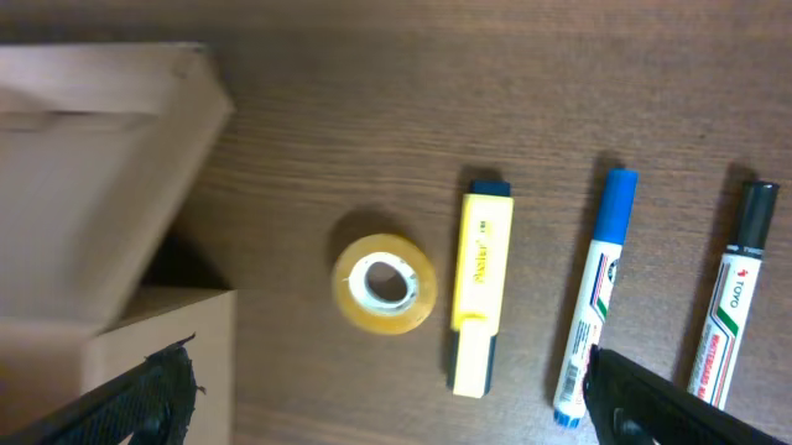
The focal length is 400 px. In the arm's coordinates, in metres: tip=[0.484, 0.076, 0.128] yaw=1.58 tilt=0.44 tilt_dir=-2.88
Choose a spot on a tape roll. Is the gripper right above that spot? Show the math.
Tape roll: at (389, 317)
Going straight down, the gripper lands at: (419, 283)
Gap right in the picture ≈ -0.017 m
Gap up in the picture ≈ -0.018 m
Picture right, in the arm's axes = (cos(yaw), sin(yaw)) = (cos(1.58), sin(1.58)) = (-0.009, 1.000)
Picture up, in the arm's axes = (-sin(yaw), cos(yaw)) = (-1.000, -0.009)
Move = gap right × picture right + gap up × picture up = -0.017 × (-0.009, 1.000) + (-0.018) × (-1.000, -0.009) = (0.018, -0.017) m
Goal = tip + move = (0.484, 0.076) + (0.018, -0.017) = (0.502, 0.059) m
Distance to move = √(0.018² + (-0.017)²) = 0.025 m
Lined up (within 0.02 m)? 0.025 ≥ 0.02, so no
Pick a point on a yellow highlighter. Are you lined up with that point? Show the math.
Yellow highlighter: at (488, 203)
Going straight down, the gripper lands at: (419, 283)
Gap right in the picture ≈ 0.036 m
Gap up in the picture ≈ 0.044 m
Picture right, in the arm's axes = (cos(yaw), sin(yaw)) = (cos(1.58), sin(1.58)) = (-0.009, 1.000)
Picture up, in the arm's axes = (-sin(yaw), cos(yaw)) = (-1.000, -0.009)
Move = gap right × picture right + gap up × picture up = 0.036 × (-0.009, 1.000) + 0.044 × (-1.000, -0.009) = (-0.044, 0.036) m
Goal = tip + move = (0.484, 0.076) + (-0.044, 0.036) = (0.440, 0.112) m
Distance to move = √((-0.044)² + 0.036²) = 0.057 m
Lined up (within 0.02 m)? 0.057 ≥ 0.02, so no
